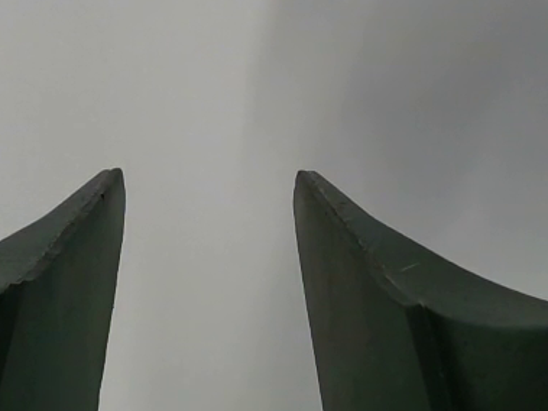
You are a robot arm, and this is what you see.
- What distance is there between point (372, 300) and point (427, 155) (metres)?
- That's roughly 0.163 m.
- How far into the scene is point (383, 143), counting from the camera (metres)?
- 0.248 m from the camera.
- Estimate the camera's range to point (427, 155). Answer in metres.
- About 0.242 m from the camera.
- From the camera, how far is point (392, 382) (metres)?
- It's roughly 0.083 m from the lens.
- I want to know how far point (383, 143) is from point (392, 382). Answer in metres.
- Straight line: 0.177 m.
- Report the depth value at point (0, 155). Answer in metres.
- 0.349 m, roughly.
